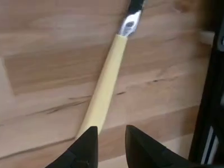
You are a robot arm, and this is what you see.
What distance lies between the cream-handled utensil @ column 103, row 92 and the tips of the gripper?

6.0 cm

